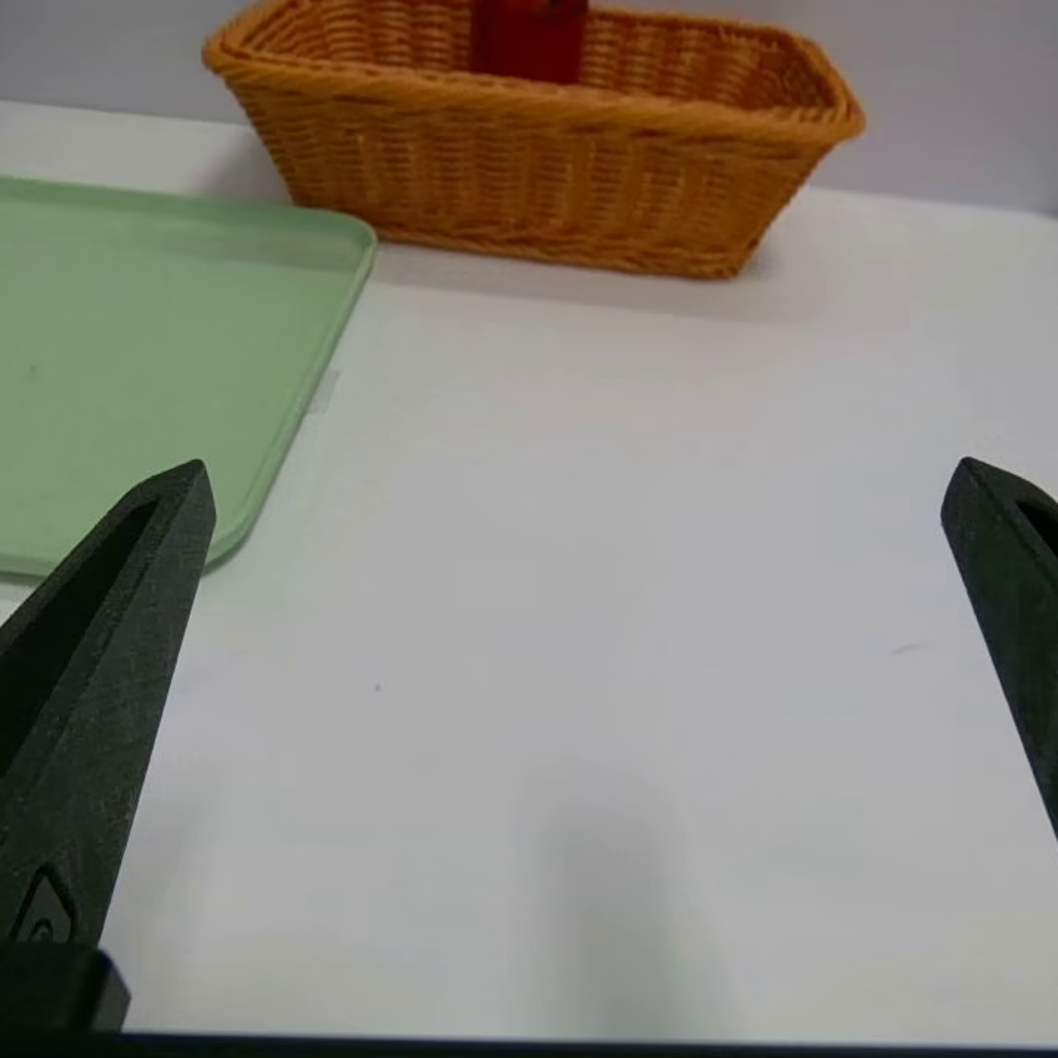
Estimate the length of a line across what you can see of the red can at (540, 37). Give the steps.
Physical size: about 5.4 cm
Opposite edges: (471, 35), (583, 39)
Size in the image = sqrt((583 - 471)^2 + (39 - 35)^2) = 112 px
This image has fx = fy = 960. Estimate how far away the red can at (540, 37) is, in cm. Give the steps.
Distance from the camera = focal length * physical size / size in the image = 960 * 5.4 / 112 = 46.3 cm
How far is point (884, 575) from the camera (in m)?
0.306
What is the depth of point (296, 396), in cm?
35.3
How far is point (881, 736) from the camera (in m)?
0.254
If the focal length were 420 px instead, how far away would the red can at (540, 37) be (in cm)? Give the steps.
Distance from the camera = focal length * physical size / size in the image = 420 * 5.4 / 112 = 20.2 cm
